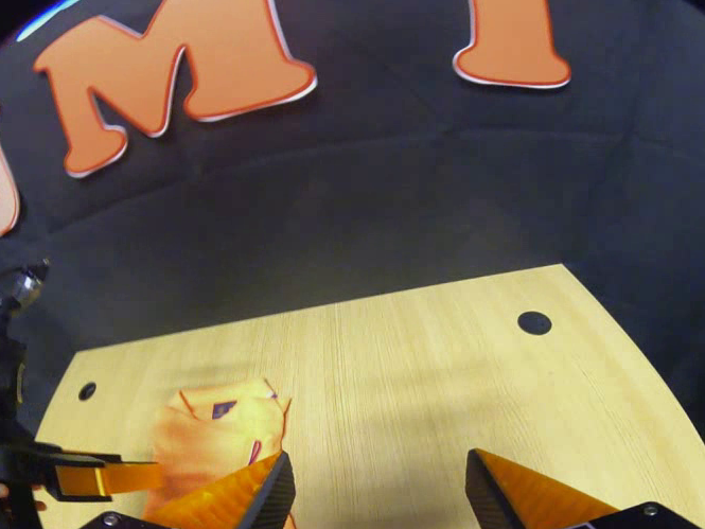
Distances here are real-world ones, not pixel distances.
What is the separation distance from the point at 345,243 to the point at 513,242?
278 mm

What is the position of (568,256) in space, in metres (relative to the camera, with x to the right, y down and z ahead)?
(0.400, -0.034, 0.543)

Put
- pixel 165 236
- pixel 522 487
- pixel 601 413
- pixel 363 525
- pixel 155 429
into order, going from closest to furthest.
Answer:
1. pixel 522 487
2. pixel 363 525
3. pixel 601 413
4. pixel 155 429
5. pixel 165 236

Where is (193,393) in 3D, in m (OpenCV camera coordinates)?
(-0.247, 0.212, 0.441)

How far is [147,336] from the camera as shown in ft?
1.978

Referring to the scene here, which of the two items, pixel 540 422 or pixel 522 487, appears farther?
pixel 540 422

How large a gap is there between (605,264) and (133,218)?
82.6 cm

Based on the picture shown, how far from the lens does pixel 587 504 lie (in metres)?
0.064

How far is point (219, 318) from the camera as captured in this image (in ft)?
1.942

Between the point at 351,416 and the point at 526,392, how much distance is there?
8.93 inches

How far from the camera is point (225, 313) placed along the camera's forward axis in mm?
583

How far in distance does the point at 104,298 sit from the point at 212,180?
360 mm

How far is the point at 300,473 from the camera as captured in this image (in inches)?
12.44

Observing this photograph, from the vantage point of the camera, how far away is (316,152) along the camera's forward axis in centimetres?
40.8

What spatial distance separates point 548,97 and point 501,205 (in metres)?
0.205

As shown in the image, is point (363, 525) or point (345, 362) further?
point (345, 362)

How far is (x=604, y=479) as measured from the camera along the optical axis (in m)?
0.214

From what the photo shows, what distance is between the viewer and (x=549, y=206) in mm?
471

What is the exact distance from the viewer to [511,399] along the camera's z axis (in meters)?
0.354

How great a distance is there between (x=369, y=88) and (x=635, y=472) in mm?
585

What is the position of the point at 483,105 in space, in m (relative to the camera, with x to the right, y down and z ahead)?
(0.159, -0.236, 0.366)

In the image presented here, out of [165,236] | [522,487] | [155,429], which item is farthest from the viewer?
[165,236]

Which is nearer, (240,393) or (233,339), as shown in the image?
(240,393)
